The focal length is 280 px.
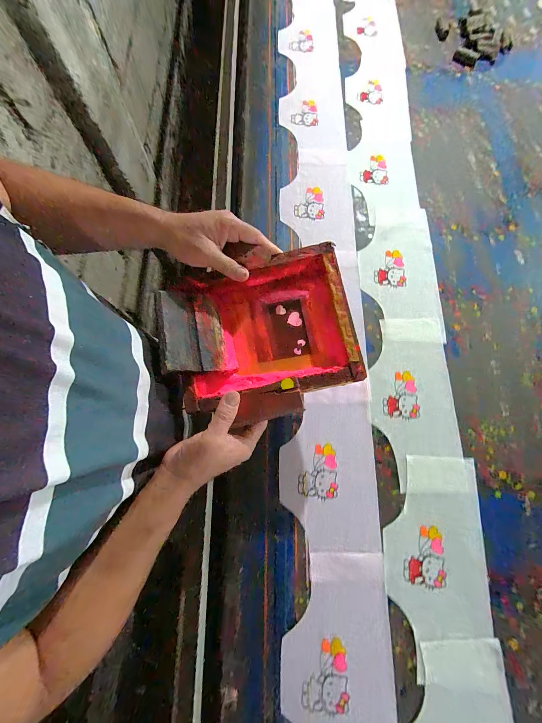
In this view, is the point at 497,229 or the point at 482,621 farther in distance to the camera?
the point at 497,229

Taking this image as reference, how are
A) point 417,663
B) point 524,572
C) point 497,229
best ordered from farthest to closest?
point 497,229 → point 524,572 → point 417,663

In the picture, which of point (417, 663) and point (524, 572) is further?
point (524, 572)

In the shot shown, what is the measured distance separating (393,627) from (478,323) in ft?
1.742

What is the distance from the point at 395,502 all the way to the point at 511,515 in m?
0.186

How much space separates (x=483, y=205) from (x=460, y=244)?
12.0cm

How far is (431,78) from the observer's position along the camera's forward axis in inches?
28.40

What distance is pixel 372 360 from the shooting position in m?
0.517

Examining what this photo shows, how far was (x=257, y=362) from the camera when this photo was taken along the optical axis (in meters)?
0.416

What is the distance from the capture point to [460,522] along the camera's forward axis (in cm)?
43.5

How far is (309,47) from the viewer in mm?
745

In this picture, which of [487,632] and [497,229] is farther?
[497,229]

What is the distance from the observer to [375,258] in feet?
1.876

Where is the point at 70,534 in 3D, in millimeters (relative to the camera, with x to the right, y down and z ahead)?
(-175, 150, 243)

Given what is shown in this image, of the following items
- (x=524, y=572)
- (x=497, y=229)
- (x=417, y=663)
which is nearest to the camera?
(x=417, y=663)

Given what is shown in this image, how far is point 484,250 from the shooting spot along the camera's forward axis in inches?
22.81

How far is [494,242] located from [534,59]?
55.7 cm

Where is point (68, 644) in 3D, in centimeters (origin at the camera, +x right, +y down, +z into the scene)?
(-20.4, 28.5, 28.1)

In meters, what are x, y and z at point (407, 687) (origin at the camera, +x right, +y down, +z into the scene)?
(0.189, 0.451, 0.387)

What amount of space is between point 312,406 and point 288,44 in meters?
0.966

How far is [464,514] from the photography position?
436 mm

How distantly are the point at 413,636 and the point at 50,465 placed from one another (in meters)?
0.528

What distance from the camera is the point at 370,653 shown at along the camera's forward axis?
40.0 centimetres
